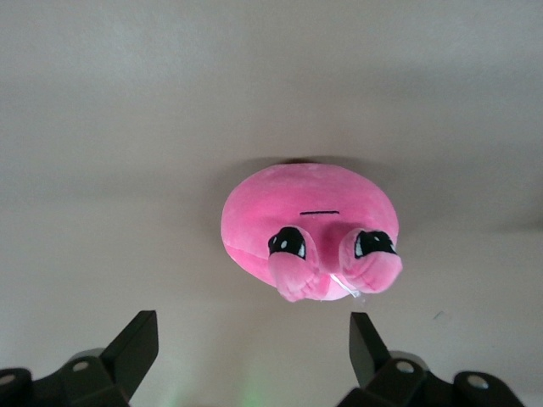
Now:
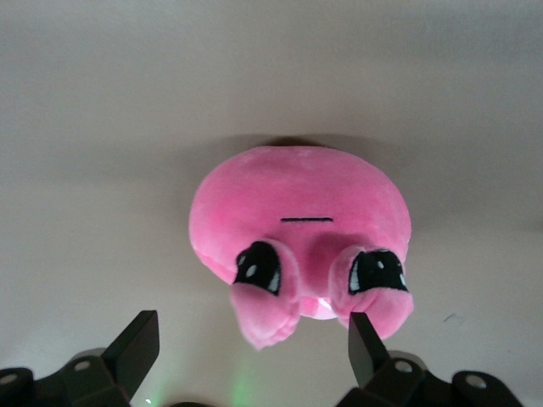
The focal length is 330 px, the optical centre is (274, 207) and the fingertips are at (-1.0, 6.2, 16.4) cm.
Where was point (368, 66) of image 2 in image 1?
[358, 104]
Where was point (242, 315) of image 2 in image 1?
[279, 274]
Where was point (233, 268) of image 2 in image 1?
[264, 252]
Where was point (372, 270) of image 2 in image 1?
[370, 242]
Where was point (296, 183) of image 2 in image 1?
[310, 187]
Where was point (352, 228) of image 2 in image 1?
[354, 218]
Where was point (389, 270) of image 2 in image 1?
[383, 241]
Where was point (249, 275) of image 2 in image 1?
[283, 247]
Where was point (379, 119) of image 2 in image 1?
[369, 143]
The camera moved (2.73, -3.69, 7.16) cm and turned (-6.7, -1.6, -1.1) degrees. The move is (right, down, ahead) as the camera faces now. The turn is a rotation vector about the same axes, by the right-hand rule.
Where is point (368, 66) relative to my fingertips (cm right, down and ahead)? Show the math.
Match in image 1: (358, 104)
Lens distortion: small
Without the rotation = (358, 104) rotated by (6.7, 1.6, 1.1) degrees = (374, 61)
Shift in x = 374 - 368 = 6 px, too small to triangulate
Estimated depth ≈ 28.9 cm
Right of the camera = (x - centre x) · depth / focal length = (368 - 274) · 28.9 / 330 = 8.2 cm
Down from the camera = (y - centre y) · depth / focal length = (66 - 207) · 28.9 / 330 = -12.3 cm
Offset = (right, down, depth) - fingertips = (8.2, -12.3, 28.9) - (-1.0, 6.2, 16.4) = (9.2, -18.5, 12.5) cm
Between the fingers? no
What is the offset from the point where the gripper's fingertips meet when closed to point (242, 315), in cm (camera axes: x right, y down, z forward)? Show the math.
Match in image 1: (279, 274)
Lens distortion: small
Without the rotation = (279, 274) rotated by (6.7, 1.6, 1.1) degrees = (287, 235)
Shift in y = 235 - 315 = -80 px
Pixels from centre = 235 - 207 = 28 px
Depth = (focal length · move down - pixels from centre · move ahead) / shift = (330 · (-3.69) - 28 · 7.16) / (-80) = (-1217.7 - 200.48) / (-80) = -1418.18 / (-80) = 17.7 cm
Right of the camera = (x - centre x) · depth / focal length = (242 - 274) · 17.7 / 330 = -1.7 cm
Down from the camera = (y - centre y) · depth / focal length = (315 - 207) · 17.7 / 330 = 5.8 cm
Offset = (right, down, depth) - fingertips = (-1.7, 5.8, 17.7) - (-1.0, 6.2, 16.4) = (-0.7, -0.4, 1.3) cm
Between the fingers? maybe
